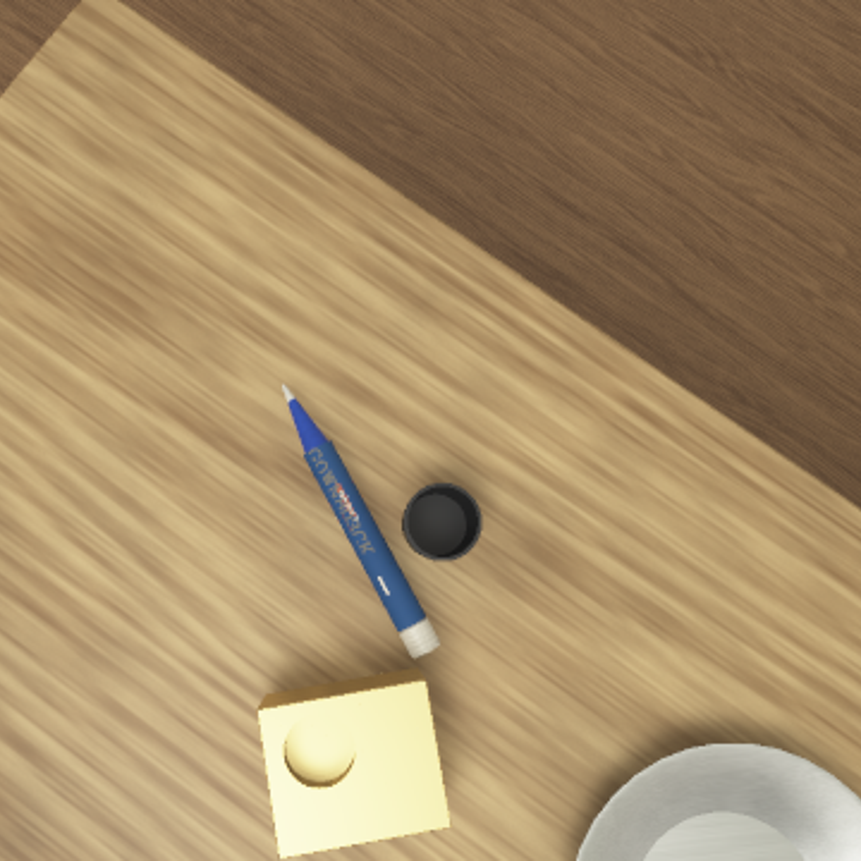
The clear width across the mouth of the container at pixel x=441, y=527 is 33 mm.
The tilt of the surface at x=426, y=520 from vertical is 90°.
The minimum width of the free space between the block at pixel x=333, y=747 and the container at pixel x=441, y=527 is 52 mm.
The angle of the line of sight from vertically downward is 10°.
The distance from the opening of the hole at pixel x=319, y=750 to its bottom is 12 mm.
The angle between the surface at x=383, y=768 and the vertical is 90°.
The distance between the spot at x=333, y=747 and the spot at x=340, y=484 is 120 mm.
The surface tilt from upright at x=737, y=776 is 62°.
